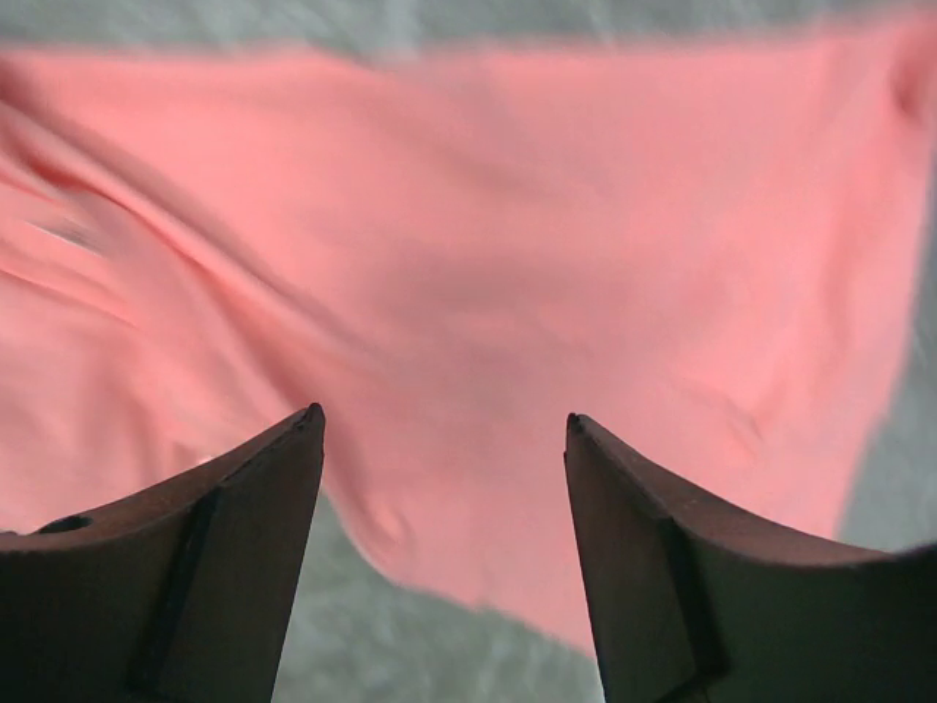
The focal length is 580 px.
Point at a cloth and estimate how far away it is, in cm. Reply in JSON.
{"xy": [463, 248], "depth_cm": 30.4}
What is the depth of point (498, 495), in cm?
33.4
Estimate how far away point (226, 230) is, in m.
0.27
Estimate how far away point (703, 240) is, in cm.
34.5
